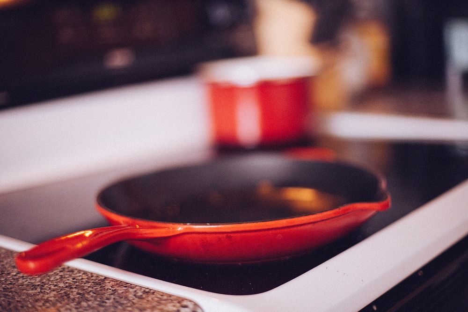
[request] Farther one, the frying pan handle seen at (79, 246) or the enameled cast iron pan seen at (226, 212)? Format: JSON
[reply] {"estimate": "enameled cast iron pan"}
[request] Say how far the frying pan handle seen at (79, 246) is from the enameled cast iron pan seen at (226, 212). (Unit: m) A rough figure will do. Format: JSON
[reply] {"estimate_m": 0.25}
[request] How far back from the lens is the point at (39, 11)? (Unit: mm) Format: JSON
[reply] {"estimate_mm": 924}
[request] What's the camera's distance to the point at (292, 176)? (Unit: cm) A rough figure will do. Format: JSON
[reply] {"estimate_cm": 83}
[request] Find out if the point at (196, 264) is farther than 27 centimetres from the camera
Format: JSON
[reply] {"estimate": true}
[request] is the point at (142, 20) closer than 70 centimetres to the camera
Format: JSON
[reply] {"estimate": false}
